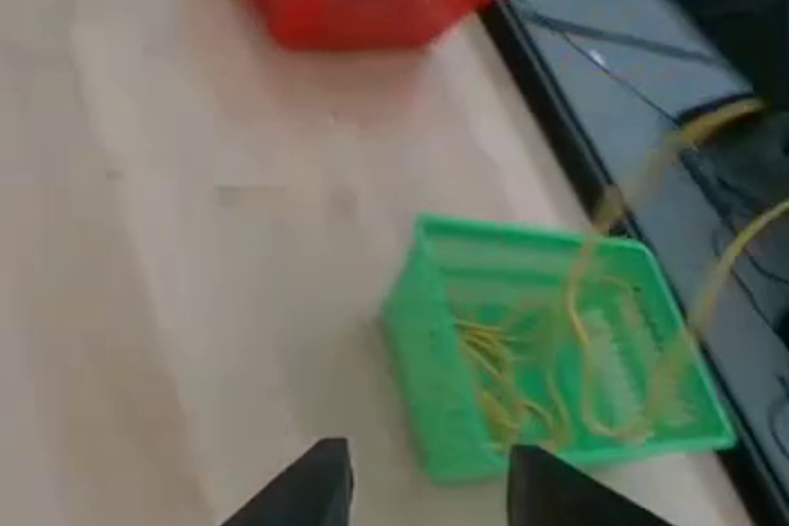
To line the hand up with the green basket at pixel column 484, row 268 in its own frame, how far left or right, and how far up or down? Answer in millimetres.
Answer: right by 47 mm, then down by 34 mm
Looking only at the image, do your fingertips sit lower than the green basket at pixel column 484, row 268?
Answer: yes
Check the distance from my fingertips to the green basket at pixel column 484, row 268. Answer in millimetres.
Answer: 249 mm
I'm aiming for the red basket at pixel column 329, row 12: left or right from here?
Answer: left
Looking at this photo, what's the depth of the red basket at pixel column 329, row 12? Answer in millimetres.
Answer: 392 mm
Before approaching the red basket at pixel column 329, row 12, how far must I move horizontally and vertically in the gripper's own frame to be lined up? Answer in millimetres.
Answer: left by 29 mm, then up by 84 mm
